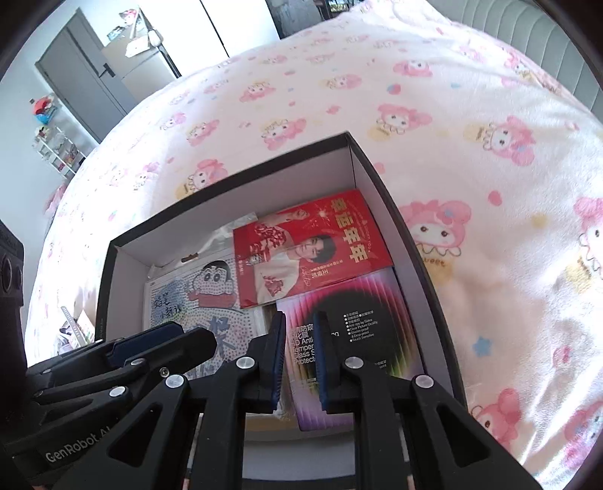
From the viewpoint of this photo, the spot at pixel 311,287 is 192 millimeters away.
Comparing the spot at pixel 221,134 with the spot at pixel 198,245, the nearer to the camera is the spot at pixel 198,245.
As the crow flies, the spot at pixel 489,330 to the spot at pixel 311,287 is 166 millimeters.
Measured in 3D, the distance from the spot at pixel 424,344 to the spot at pixel 319,418 is 95 millimeters.
